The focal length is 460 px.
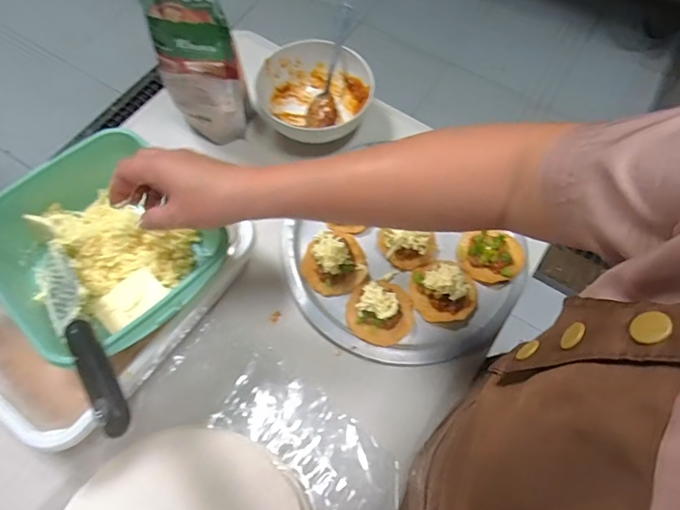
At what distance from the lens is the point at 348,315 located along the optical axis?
566mm

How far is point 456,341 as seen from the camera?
21.69 inches

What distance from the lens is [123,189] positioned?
15.68 inches

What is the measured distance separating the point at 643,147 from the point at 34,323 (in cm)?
48.3

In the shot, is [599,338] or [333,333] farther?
[333,333]

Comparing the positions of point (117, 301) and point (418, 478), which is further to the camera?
point (117, 301)

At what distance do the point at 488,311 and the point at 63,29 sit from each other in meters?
2.377

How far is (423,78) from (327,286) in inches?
65.26

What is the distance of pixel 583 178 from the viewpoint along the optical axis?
272 millimetres

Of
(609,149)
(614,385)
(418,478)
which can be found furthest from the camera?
(418,478)

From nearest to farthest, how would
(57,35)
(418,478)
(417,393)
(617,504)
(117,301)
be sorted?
(617,504)
(418,478)
(117,301)
(417,393)
(57,35)

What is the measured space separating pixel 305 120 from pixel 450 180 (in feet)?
1.276

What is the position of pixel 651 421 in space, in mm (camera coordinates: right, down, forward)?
(120, 64, 178)

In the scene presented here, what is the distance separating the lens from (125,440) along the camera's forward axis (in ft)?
1.640

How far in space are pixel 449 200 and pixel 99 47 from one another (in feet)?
7.806

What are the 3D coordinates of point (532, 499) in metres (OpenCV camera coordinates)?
(0.084, 0.107, 0.203)

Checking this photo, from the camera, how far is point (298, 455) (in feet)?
1.626

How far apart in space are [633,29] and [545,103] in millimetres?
475

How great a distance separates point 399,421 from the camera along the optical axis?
51.9cm

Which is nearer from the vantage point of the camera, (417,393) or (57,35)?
(417,393)

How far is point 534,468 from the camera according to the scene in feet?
0.684

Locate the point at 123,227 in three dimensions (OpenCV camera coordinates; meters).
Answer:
(-0.233, -0.030, 0.500)

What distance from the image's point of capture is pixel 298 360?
553 mm
